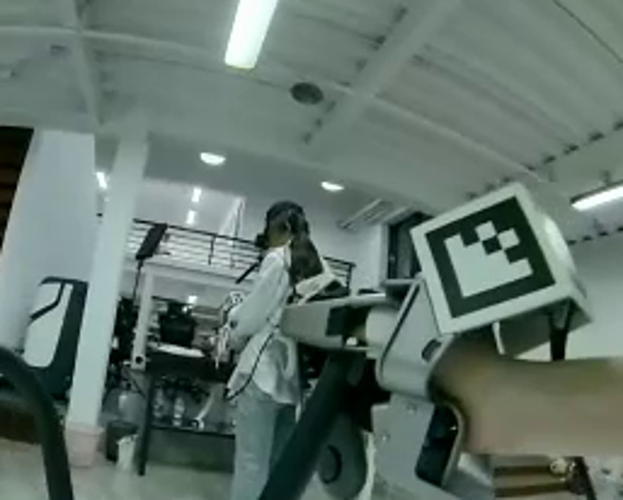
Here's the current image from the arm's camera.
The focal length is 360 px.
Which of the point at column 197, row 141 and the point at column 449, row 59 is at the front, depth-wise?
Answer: the point at column 449, row 59
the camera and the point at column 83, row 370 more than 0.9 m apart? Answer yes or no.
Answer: yes
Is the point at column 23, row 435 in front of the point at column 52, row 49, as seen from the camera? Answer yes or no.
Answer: yes
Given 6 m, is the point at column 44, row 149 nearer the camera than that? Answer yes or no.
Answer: yes
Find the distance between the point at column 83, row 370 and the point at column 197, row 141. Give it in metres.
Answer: 2.08 m
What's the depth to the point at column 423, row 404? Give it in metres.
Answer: 0.19 m
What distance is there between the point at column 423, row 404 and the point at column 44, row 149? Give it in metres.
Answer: 3.55 m
